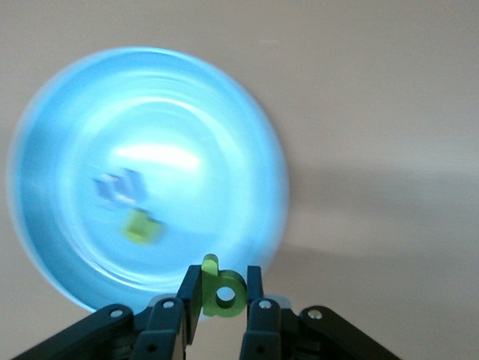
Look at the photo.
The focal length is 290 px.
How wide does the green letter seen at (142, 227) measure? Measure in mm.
Around 27 mm

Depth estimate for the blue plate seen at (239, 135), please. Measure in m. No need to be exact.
Around 0.21 m

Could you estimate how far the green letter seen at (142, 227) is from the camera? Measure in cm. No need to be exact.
Around 22 cm

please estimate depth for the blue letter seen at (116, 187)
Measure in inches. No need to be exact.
Around 9 in

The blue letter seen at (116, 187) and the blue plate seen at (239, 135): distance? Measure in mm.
Around 105 mm

